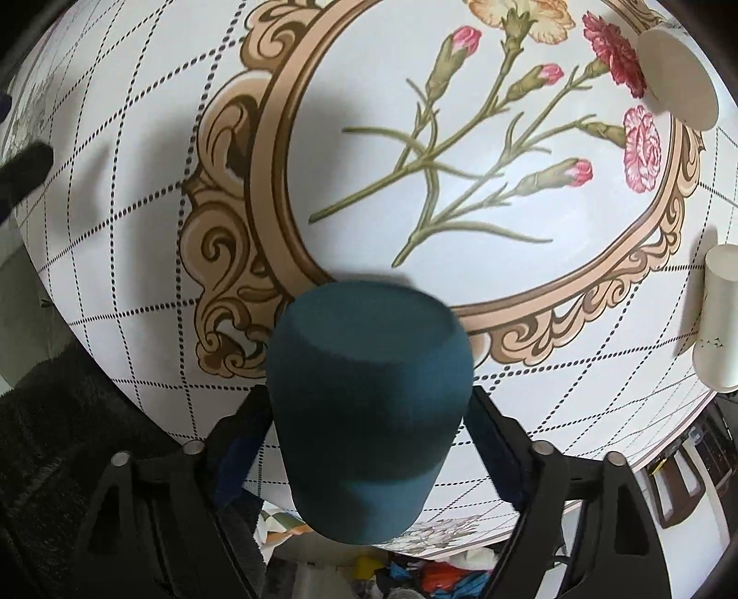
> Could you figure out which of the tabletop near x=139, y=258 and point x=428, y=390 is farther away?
the tabletop near x=139, y=258
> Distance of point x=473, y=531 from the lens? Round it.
23 cm
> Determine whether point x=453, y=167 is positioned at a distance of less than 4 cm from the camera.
no
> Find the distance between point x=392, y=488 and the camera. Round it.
8 cm
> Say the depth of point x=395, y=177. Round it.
8 cm
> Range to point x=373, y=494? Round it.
8 cm
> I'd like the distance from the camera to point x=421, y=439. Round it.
8 cm
